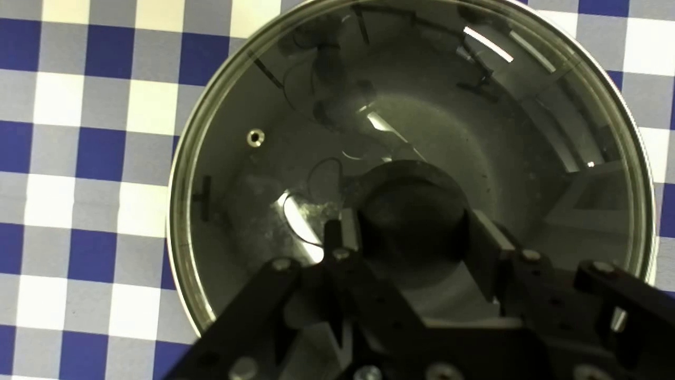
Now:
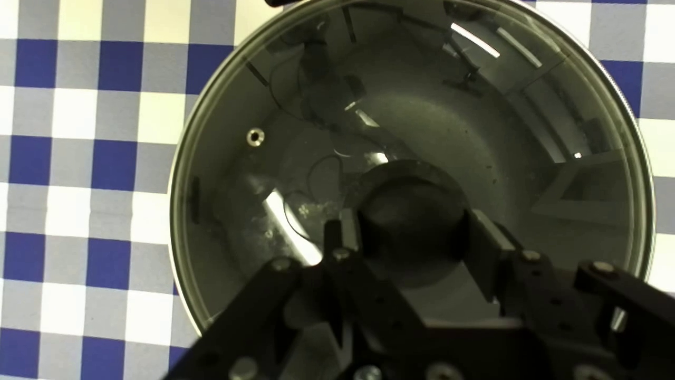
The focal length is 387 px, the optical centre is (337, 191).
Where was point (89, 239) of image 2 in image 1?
[72, 231]
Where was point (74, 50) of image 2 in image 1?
[60, 33]
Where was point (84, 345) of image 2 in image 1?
[64, 340]
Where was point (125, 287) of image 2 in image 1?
[110, 280]
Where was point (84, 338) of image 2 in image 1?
[64, 332]
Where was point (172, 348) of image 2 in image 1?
[158, 343]
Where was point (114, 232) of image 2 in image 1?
[100, 223]
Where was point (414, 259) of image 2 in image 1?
moved
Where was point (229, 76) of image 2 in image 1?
[236, 67]
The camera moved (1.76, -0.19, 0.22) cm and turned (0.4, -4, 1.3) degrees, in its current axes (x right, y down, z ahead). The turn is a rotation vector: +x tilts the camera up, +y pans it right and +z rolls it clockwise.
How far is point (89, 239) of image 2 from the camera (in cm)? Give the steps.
Same point in image 1: (72, 231)
Lens distortion: small
Without the rotation = (72, 231) rotated by (-0.4, 4, -1.3) degrees = (111, 237)
Parallax in x = 111 − 89 = 22 px
Pixels from centre = 111 − 337 = -226 px
Depth = (focal length × move right − pixels from centre × move ahead) ÷ parallax = (387 × 1.76 − (-226) × 0.22) ÷ 22 = (681.12 − (-49.72)) ÷ 22 = 730.84 ÷ 22 = 33.2 cm
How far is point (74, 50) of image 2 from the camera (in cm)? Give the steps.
Same point in image 1: (60, 33)
Lens distortion: small
Without the rotation = (60, 33) rotated by (-0.4, 4, -1.3) degrees = (96, 49)
Parallax in x = 96 − 74 = 22 px
Pixels from centre = 96 − 337 = -241 px
Depth = (focal length × move right − pixels from centre × move ahead) ÷ parallax = (387 × 1.76 − (-241) × 0.22) ÷ 22 = (681.12 − (-53.02)) ÷ 22 = 734.14 ÷ 22 = 33.4 cm
